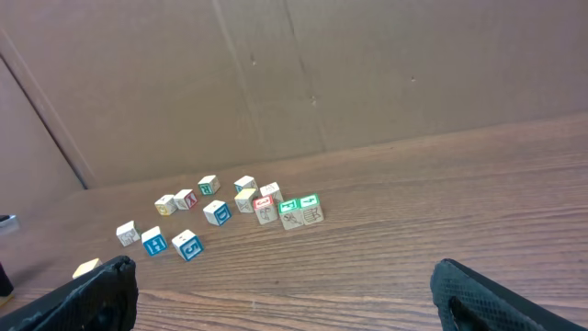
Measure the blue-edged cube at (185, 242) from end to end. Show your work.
True size ≈ 4.0 cm
Opposite edges: (180, 234), (195, 256)
Size in pixels = √((195 - 180)² + (256 - 234)²) = 27 px
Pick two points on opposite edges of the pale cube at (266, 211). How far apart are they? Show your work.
True size ≈ 3.9 cm
Opposite edges: (261, 197), (270, 220)
Size in pixels = √((270 - 261)² + (220 - 197)²) = 25 px
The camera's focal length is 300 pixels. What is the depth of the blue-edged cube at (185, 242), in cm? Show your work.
Depth = focal length × true size / size in pixels = 300 × 4.0 / 27 = 44.4 cm
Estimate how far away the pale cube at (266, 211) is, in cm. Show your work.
Depth = focal length × true size / size in pixels = 300 × 3.9 / 25 = 46.8 cm
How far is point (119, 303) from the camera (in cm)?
8.1
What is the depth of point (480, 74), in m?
0.503
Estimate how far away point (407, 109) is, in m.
0.566
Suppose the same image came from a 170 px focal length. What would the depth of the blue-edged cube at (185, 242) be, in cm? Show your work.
Depth = focal length × true size / size in pixels = 170 × 4.0 / 27 = 25.2 cm
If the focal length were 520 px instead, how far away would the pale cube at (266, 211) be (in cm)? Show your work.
Depth = focal length × true size / size in pixels = 520 × 3.9 / 25 = 81.1 cm
